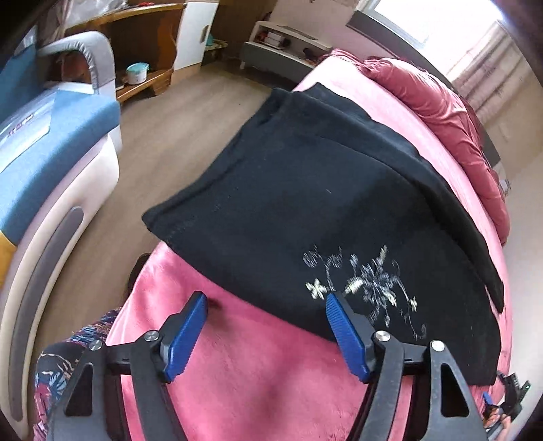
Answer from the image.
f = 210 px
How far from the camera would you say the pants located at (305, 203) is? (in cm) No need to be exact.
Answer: Roughly 16 centimetres.
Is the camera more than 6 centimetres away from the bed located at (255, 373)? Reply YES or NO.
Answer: YES.
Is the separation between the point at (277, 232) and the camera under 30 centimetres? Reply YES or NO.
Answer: YES.
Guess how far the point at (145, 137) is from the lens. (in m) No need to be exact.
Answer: Roughly 0.68 metres.
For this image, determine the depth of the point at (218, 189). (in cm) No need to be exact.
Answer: Roughly 15 centimetres.
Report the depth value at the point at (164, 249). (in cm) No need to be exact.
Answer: Roughly 13 centimetres.
